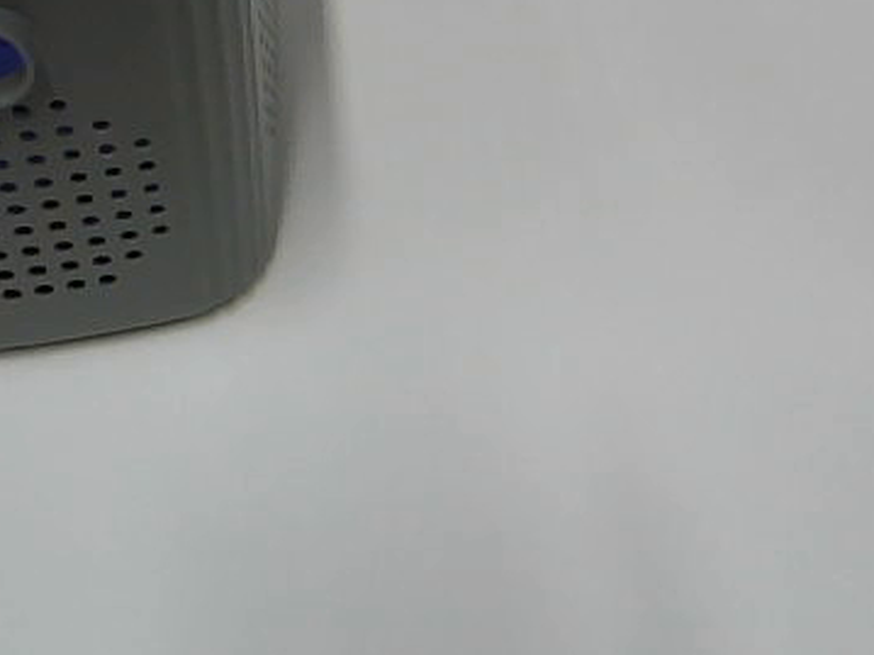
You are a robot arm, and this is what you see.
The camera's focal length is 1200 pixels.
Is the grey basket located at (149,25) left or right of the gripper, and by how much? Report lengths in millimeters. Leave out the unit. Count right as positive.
-82

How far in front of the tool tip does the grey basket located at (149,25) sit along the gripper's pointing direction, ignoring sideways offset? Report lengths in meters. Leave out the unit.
0.235

